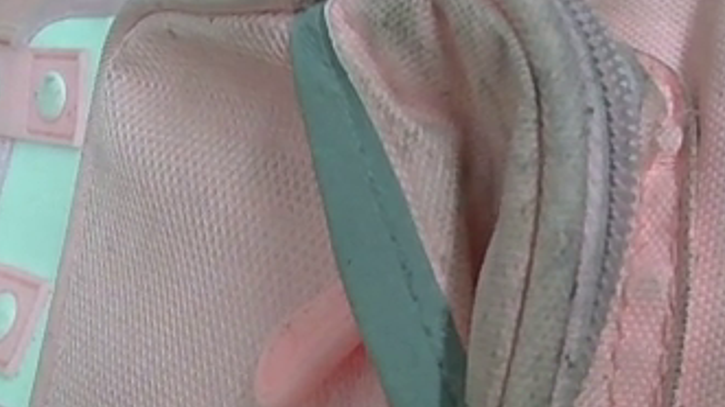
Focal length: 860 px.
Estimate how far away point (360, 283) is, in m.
0.10
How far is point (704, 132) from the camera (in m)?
0.11
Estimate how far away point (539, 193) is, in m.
0.09
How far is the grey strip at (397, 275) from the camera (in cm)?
9.8
